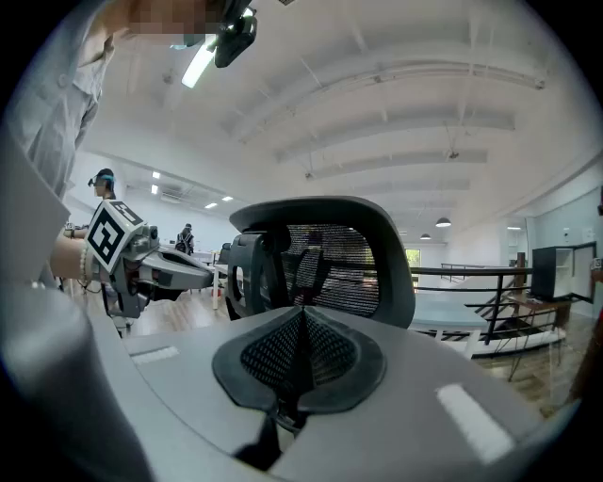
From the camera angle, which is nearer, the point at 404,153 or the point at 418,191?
the point at 404,153

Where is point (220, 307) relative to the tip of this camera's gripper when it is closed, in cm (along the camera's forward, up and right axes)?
(204.6, -114.7, -144.3)

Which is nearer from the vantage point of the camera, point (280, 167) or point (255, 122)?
point (255, 122)

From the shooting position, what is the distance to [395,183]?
4.00m

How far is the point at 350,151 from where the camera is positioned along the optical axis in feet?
10.54

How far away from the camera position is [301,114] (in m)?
2.32

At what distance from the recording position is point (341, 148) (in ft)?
10.35

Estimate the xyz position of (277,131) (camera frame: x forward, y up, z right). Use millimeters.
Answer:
(2725, 2430, -565)

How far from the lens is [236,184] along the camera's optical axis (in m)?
4.08

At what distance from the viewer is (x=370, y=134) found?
7.844ft

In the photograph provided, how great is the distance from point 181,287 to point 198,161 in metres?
4.52

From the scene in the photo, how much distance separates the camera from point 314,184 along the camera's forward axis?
177.97 inches

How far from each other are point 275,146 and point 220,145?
1.40 meters

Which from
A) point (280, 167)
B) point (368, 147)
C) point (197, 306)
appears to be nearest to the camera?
point (197, 306)

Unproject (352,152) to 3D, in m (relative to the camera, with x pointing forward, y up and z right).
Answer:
(3.251, 2.242, 1.303)

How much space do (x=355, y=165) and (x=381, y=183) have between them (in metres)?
1.24

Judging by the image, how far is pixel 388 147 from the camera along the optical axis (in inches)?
110.58

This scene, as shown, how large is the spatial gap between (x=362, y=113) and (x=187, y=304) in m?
4.80

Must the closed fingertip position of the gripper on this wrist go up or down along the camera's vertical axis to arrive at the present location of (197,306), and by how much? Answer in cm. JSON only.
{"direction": "down", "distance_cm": 109.7}

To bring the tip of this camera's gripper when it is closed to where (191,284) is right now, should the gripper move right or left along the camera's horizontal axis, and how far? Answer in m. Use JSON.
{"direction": "left", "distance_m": 0.138}

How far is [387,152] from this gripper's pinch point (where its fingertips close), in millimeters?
4275

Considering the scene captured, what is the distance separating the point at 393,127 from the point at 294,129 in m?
2.07

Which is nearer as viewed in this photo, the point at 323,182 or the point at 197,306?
the point at 197,306

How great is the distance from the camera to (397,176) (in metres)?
3.70

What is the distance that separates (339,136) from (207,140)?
122.88 inches

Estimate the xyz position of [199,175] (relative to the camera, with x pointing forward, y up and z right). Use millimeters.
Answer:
(3462, 1888, -3060)

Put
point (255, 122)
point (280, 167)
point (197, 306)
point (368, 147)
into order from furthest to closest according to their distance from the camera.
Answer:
point (280, 167), point (368, 147), point (255, 122), point (197, 306)
